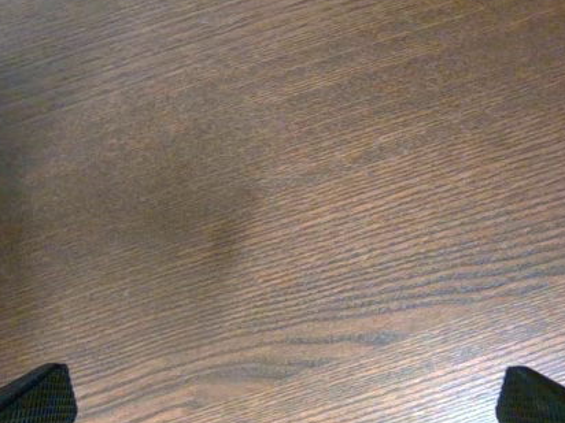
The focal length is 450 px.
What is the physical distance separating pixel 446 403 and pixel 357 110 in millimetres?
150

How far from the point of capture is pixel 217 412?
0.204 metres

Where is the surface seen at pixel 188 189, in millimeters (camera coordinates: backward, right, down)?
(-229, -48, -11)

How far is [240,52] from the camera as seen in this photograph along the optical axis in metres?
0.246

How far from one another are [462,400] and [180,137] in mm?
189

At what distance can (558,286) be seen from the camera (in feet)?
0.694

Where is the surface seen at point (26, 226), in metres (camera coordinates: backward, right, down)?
(-0.228, -0.132, 0.008)

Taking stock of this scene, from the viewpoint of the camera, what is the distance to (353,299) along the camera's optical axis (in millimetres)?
213

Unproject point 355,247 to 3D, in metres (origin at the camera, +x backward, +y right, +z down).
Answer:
(-0.219, 0.036, 0.018)

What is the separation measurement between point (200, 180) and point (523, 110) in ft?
0.562

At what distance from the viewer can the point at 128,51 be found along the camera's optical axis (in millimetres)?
249

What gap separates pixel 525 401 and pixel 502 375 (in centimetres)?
13.7

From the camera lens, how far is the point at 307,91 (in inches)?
9.41

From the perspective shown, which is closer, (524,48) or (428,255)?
(428,255)

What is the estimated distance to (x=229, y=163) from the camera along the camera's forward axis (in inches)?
9.11

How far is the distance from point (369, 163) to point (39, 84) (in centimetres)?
18.6

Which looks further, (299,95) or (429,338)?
(299,95)

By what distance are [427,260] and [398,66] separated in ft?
0.345

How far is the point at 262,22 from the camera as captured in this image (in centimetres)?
25.0

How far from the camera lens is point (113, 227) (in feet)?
0.741

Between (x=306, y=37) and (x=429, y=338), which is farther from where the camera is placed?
(x=306, y=37)
